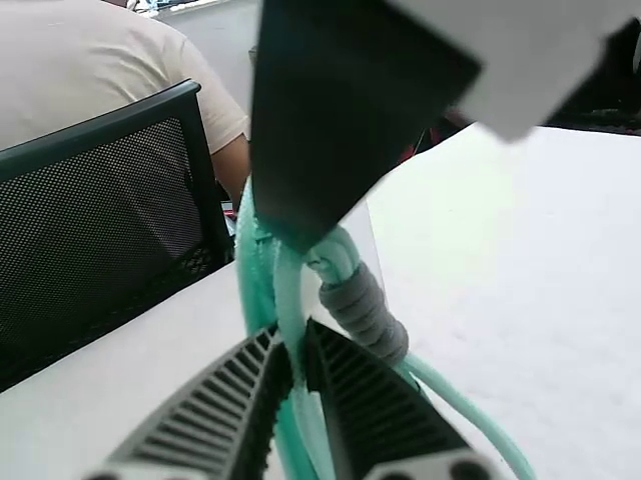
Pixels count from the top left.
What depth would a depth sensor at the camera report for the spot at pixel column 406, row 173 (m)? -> It's roughly 0.578 meters from the lens.
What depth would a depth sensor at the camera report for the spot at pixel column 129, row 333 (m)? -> That's 0.420 meters.
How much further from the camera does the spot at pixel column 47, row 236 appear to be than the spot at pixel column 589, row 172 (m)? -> Something like 0.089 meters.
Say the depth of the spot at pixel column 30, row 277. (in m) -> It's 0.595 meters away.
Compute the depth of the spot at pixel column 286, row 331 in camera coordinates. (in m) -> Roughly 0.127 meters.
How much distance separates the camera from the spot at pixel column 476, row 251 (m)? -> Roughly 0.410 meters from the viewpoint.
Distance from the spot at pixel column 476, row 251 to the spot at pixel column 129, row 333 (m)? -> Approximately 0.327 meters.
